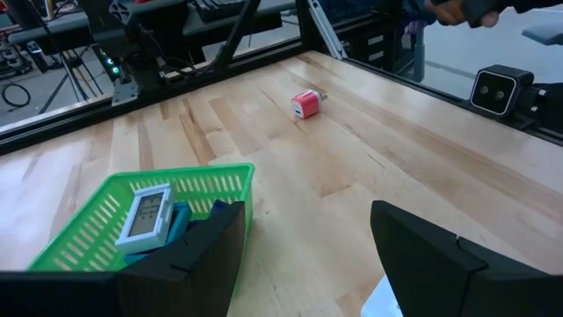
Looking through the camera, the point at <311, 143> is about 14.1 in away.
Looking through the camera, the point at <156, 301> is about 1.8 in away.
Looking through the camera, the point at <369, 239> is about 9.2 in away.
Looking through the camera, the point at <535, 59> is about 75.0 in away.
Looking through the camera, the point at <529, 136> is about 11.7 in away.
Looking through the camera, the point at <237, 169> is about 9.9 in away.
